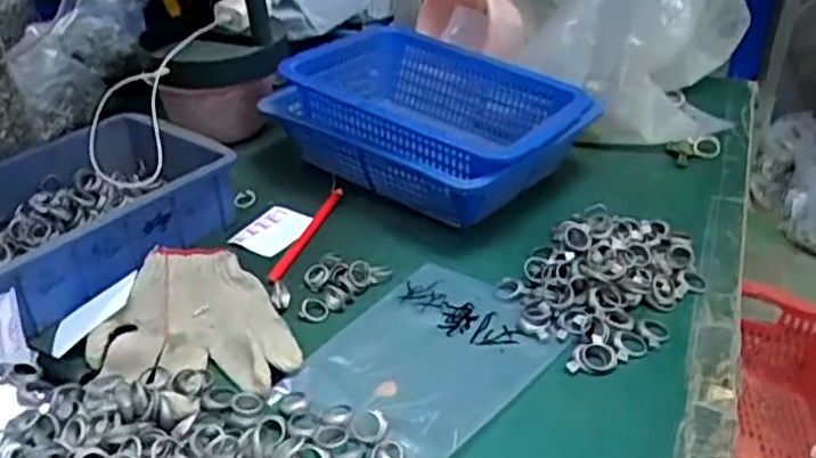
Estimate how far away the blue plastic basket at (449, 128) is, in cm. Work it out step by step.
Opposite edges: (281, 62), (554, 170)
Real span ≈ 30.3 cm
Apparent span = √((554 − 281)² + (170 − 62)²) = 294 px
Focal length ≈ 740 px
Depth = focal length × real span / apparent span = 740 × 30.3 / 294 = 76.3 cm
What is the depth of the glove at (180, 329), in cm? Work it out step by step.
Opposite edges: (87, 336), (303, 359)
Real span ≈ 16.6 cm
Apparent span = √((303 − 87)² + (359 − 336)²) = 217 px
Depth = focal length × real span / apparent span = 740 × 16.6 / 217 = 56.6 cm
